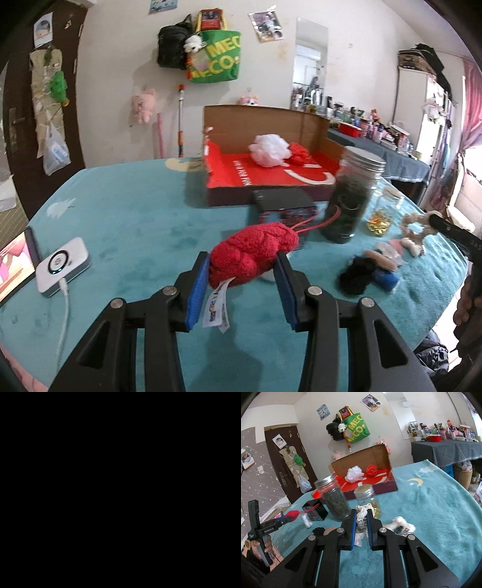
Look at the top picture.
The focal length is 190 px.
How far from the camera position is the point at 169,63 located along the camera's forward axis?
0.834m

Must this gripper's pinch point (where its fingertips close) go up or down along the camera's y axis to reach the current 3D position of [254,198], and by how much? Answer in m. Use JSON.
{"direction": "up", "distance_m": 0.046}

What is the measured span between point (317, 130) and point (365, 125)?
0.977 metres

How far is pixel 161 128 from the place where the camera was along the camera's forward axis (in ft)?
3.819

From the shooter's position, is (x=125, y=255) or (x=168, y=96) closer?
(x=125, y=255)

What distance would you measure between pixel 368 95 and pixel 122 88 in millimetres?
2139

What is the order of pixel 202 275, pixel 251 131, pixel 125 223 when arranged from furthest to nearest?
pixel 251 131
pixel 125 223
pixel 202 275

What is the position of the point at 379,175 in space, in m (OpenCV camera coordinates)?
(0.168, -0.041, 0.177)

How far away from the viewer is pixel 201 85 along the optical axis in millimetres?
1069

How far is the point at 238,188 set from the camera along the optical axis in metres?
0.267

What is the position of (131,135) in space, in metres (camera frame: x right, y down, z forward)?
(-0.848, -0.570, 1.159)

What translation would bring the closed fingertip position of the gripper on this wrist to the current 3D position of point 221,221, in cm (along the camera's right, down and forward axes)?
(-2.8, -1.8, 13.1)

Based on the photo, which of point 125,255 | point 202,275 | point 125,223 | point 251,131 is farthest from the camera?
point 251,131

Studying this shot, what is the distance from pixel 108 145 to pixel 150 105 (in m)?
0.526

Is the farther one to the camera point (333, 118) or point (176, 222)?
point (333, 118)

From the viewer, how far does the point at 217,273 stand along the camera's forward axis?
0.110 m

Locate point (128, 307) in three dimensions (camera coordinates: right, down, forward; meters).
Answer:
(-0.052, 0.046, 0.065)

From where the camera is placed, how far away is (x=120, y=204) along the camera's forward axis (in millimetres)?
278

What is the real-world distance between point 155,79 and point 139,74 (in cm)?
14.6

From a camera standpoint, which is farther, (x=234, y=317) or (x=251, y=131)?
(x=251, y=131)

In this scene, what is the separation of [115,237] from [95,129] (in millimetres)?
1468

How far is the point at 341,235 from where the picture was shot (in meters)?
0.229

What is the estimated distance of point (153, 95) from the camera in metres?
1.009

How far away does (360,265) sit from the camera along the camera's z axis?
164mm

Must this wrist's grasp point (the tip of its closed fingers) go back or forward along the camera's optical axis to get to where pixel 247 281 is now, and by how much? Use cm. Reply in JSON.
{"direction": "back", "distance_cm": 1.9}

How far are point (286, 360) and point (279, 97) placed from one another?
4.863ft

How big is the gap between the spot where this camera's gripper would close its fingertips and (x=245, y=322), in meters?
0.068
